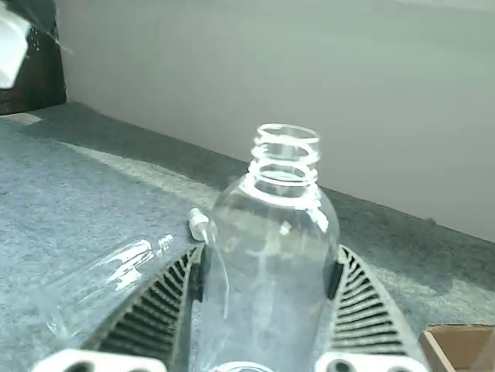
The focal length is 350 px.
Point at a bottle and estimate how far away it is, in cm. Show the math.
Location: (271, 252)
Opposite edges: (207, 244), (335, 257)
Span in the image = √((335 − 207)² + (257 − 244)²) = 129 px
True span ≈ 4.3 cm
Distance from the camera = focal length × true span ÷ span in the image = 350 × 4.3 ÷ 129 = 11.7 cm
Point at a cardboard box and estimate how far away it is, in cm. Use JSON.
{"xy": [452, 346], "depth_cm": 24.3}
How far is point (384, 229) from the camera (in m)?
0.41
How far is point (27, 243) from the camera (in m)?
0.33
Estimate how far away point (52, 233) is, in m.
0.34
